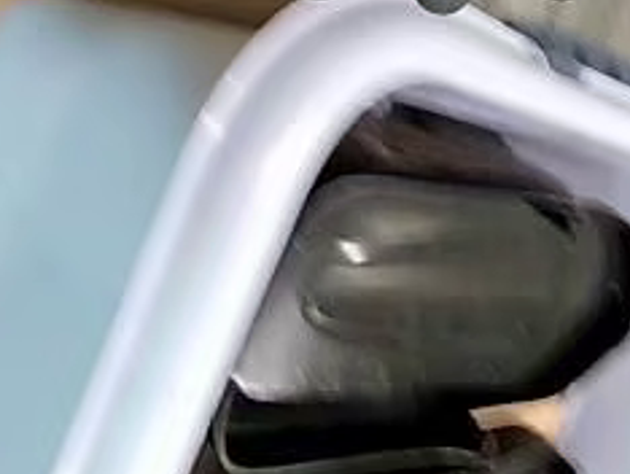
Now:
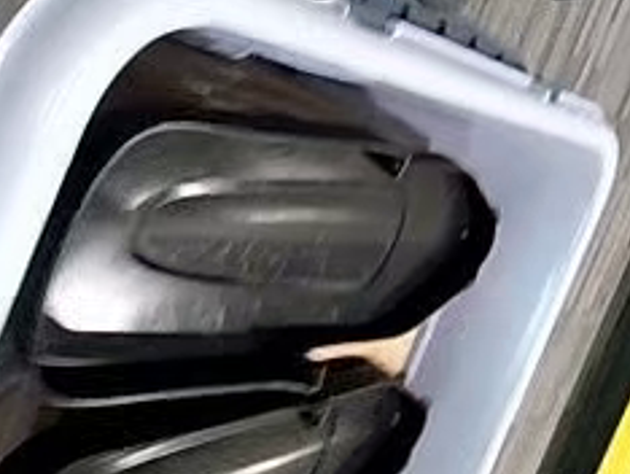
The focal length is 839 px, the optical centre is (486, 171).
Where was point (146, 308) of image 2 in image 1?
[318, 373]
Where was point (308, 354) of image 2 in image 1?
[468, 417]
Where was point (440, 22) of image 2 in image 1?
[612, 67]
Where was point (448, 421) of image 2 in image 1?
out of view
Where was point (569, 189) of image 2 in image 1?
out of view
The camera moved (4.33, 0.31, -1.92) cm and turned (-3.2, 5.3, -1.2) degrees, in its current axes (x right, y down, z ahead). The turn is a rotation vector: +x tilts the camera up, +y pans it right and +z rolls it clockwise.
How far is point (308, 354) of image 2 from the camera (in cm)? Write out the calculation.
In image 1: (468, 417)
Lens distortion: small
Without the rotation = (468, 417) rotated by (3.2, -5.3, 1.2) degrees = (386, 367)
Parallax in x = 386 - 308 = 78 px
Pixels from centre = 386 - 486 = -100 px
Depth = (focal length · move right - pixels from centre · move ahead) / parallax = (839 · 4.33 - (-100) · (-1.92)) / 78 = (3632.87 - 192) / 78 = 3440.87 / 78 = 44.1 cm
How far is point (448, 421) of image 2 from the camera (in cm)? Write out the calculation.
In image 1: out of view, so can't triangulate
Estimated depth ≈ 54.7 cm
